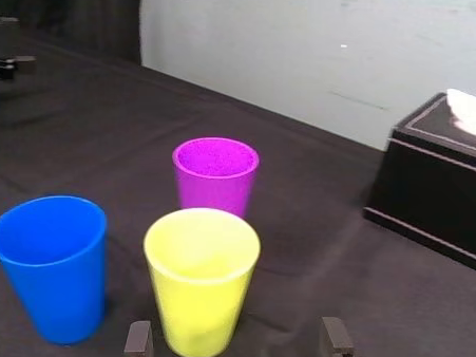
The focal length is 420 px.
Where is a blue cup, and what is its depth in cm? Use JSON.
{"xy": [48, 242], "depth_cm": 27.7}
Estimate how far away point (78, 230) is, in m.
0.276
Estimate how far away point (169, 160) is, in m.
0.473
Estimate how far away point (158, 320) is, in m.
0.292
